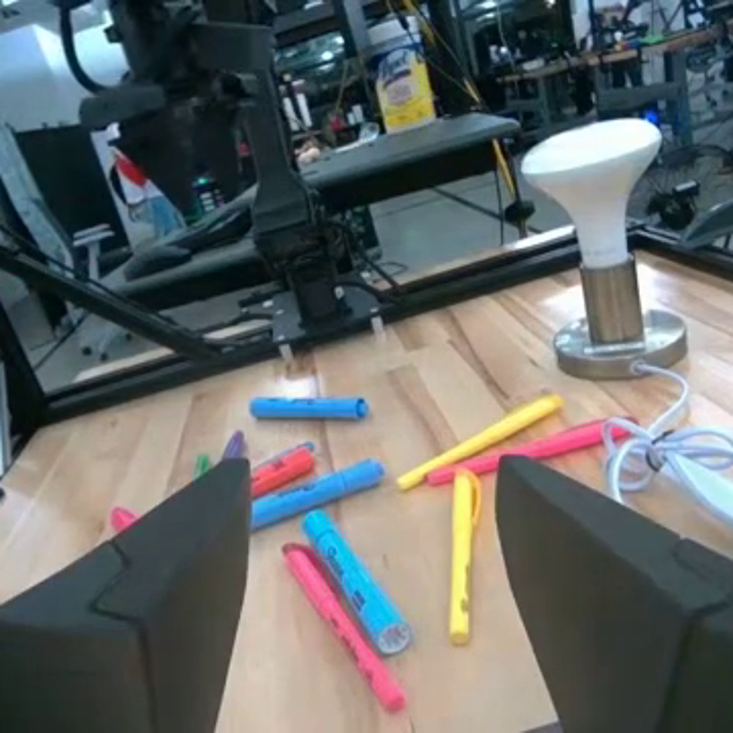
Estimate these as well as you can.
Query: Would the yellow marker at pixel (546, 406) be on the left or right hand side of a person facing the camera head-on? Format: JSON
Result: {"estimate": "left"}
Query: To centre the red-pink marker at pixel (581, 436) in a zoomed-in view, which direction should the view window pan, right or left? Format: JSON
Result: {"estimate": "right"}
Query: If the two vertical halves of the frame changed places, would the red-pink marker at pixel (581, 436) be found to the right of the centre line? Format: JSON
Result: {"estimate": "no"}
Query: Should the camera pan left to bring the yellow marker at pixel (546, 406) to the centre of the shot? Format: JSON
Result: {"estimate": "no"}
